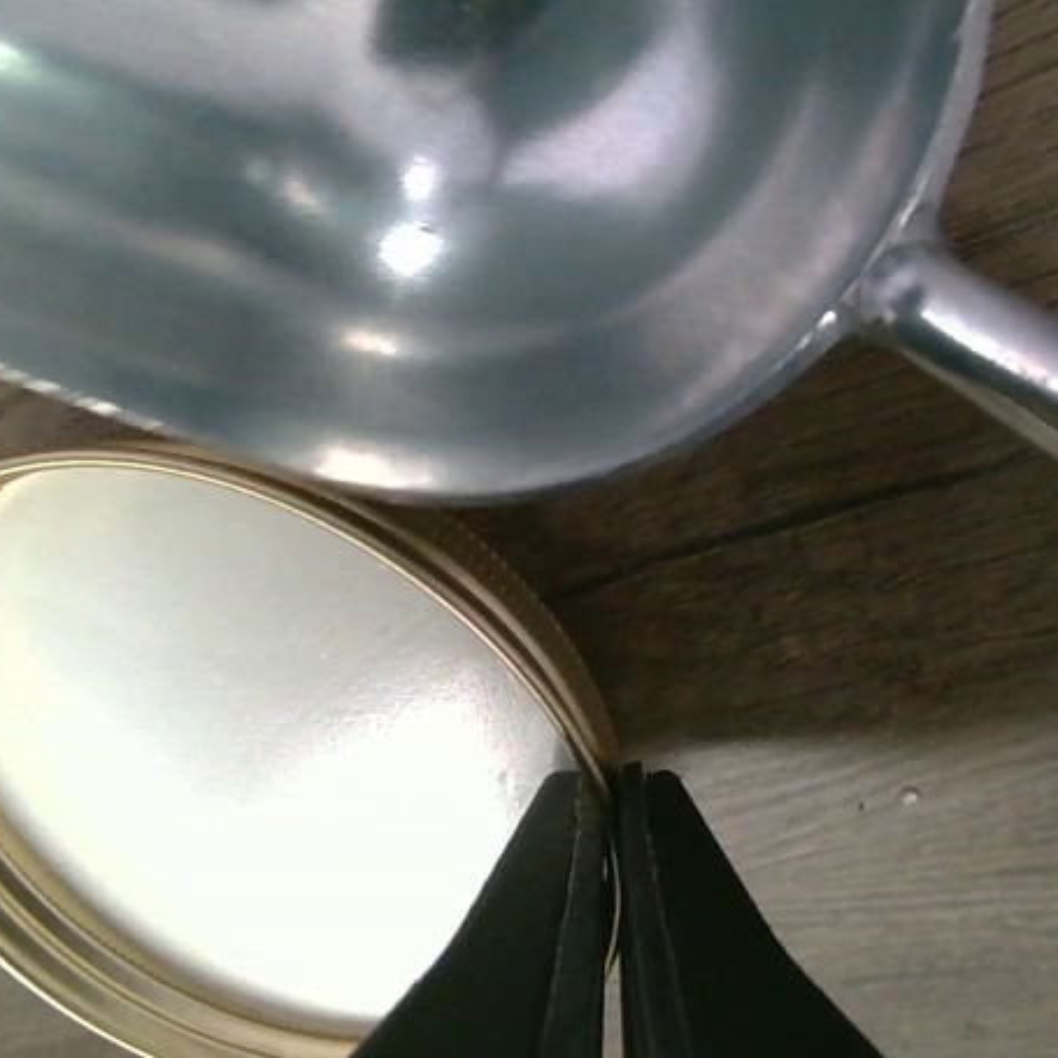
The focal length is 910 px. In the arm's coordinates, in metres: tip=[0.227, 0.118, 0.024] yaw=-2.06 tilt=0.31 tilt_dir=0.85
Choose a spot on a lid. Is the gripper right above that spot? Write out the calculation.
Lid: pixel (210, 726)
Spot straight below the gripper: (643, 753)
Error right in the picture ~ -0.052 m
Error up in the picture ~ 0.000 m
Picture right, in the arm's axes = (cos(yaw), sin(yaw)) = (cos(-2.06), sin(-2.06)) = (-0.470, -0.883)
Picture up, in the arm's axes = (-sin(yaw), cos(yaw)) = (0.883, -0.470)
Move = error right * picture right + error up * picture up = -0.052 * (-0.470, -0.883) + 0.000 * (0.883, -0.470) = (0.024, 0.046) m
New position = tip + move = (0.227, 0.118) + (0.024, 0.046) = (0.251, 0.164) m
Length of the move = sqrt(0.024**2 + 0.046**2) = 0.052 m
Lined up (within 0.02 m)? 0.052 >= 0.02, so no
